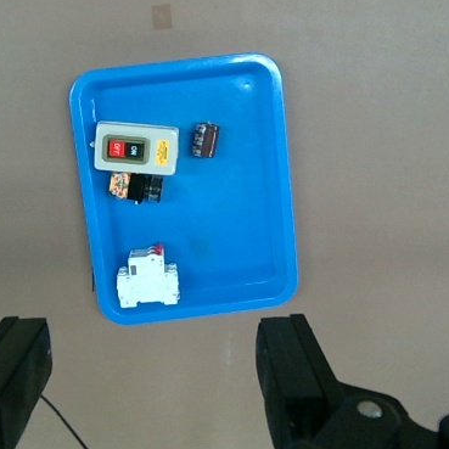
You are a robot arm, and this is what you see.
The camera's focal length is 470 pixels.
> Do you know how wide the blue tray is (inches)? Leave out the unit.
10.5
> Depth of the blue tray from the viewer (inches)? Leave out the unit.
22.8
